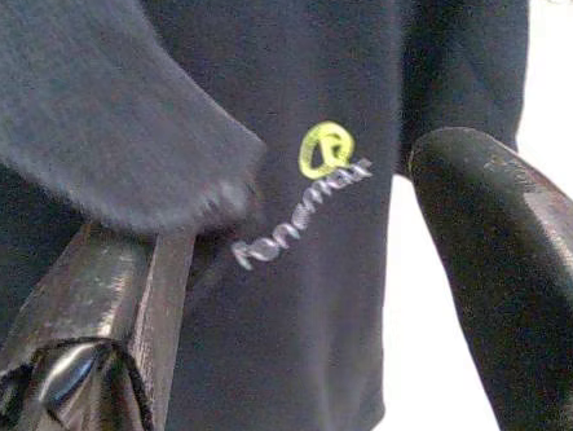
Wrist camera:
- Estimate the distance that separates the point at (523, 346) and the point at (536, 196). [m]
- Around 0.020 m, point to point.
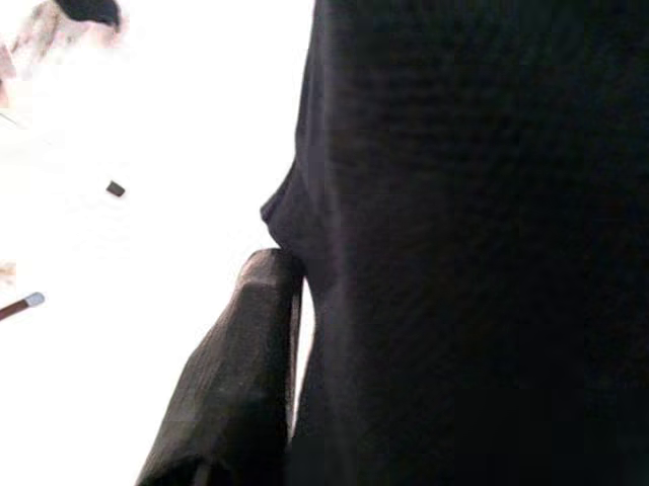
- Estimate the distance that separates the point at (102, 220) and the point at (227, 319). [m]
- Around 0.855 m, point to point.
